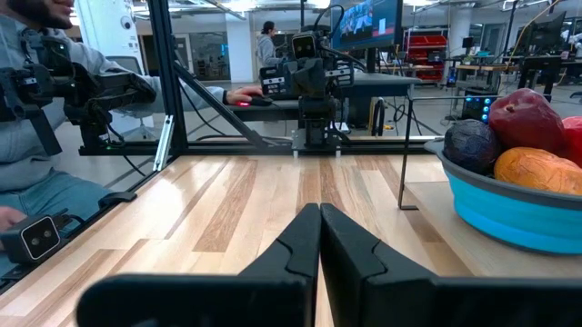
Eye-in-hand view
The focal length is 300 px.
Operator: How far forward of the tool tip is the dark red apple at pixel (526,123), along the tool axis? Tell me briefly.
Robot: 20.3 centimetres.
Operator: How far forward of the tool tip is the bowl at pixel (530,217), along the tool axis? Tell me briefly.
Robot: 14.5 centimetres.
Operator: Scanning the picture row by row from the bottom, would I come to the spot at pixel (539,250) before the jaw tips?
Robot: Yes.
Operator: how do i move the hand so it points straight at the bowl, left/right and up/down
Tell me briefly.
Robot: I'd say 21.4 centimetres to the right and 8.7 centimetres down.
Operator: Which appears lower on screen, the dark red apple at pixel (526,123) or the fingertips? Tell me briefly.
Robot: In the image, the fingertips appear lower than the dark red apple at pixel (526,123).
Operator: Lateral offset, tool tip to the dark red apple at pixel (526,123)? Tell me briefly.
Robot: Approximately 23.1 centimetres to the right.
